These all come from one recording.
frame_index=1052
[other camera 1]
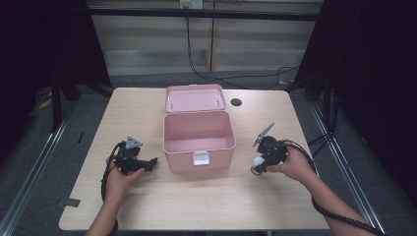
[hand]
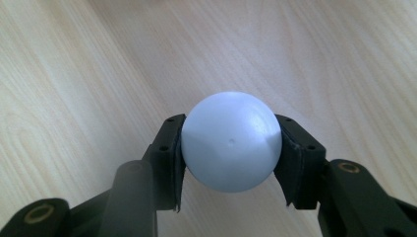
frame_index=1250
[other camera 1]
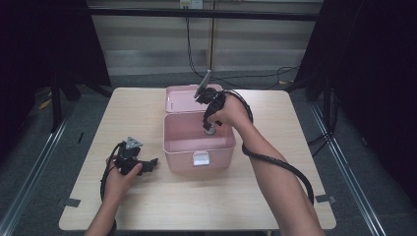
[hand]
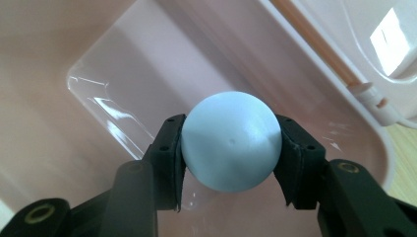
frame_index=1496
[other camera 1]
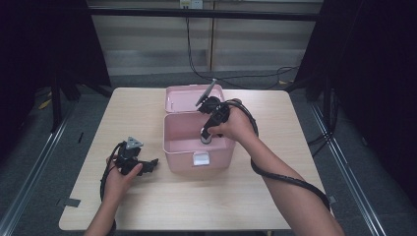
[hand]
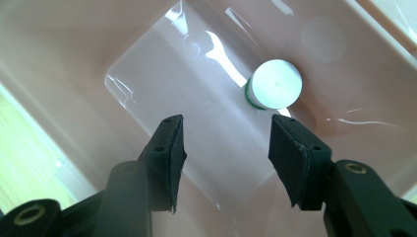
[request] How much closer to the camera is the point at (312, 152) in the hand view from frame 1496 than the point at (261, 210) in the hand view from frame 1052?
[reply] 0.069 m
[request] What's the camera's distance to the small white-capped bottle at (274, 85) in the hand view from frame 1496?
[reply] 0.171 m
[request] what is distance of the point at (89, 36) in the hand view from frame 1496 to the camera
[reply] 0.181 m
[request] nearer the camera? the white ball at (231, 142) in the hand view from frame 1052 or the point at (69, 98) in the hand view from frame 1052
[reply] the white ball at (231, 142) in the hand view from frame 1052
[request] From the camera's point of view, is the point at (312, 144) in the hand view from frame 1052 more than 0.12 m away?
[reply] no
